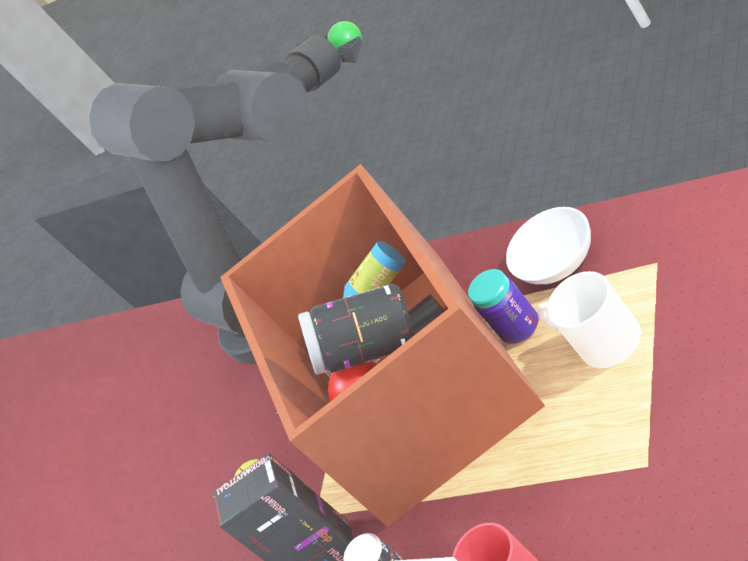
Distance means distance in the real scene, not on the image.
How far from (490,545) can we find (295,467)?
429mm

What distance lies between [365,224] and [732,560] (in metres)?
0.735

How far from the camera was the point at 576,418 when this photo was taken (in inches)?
61.92

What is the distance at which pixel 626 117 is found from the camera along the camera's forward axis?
3.000 m

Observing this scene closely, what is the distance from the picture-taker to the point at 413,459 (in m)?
1.589

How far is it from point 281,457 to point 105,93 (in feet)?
1.952

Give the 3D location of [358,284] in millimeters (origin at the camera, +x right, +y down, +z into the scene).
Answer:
(-21, 6, 1716)

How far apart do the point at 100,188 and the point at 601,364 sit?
1694 mm

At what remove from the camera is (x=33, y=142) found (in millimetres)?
4865

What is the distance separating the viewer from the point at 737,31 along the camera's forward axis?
116.73 inches

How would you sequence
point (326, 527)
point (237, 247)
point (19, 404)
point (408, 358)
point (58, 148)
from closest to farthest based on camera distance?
point (408, 358), point (326, 527), point (19, 404), point (237, 247), point (58, 148)

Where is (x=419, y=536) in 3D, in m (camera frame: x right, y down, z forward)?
(0.058, 0.327, 1.601)

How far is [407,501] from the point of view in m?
1.626

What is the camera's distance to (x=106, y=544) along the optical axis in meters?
1.945

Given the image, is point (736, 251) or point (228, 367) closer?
point (736, 251)

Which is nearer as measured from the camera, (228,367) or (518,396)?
(518,396)

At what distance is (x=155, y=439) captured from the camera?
2037 mm
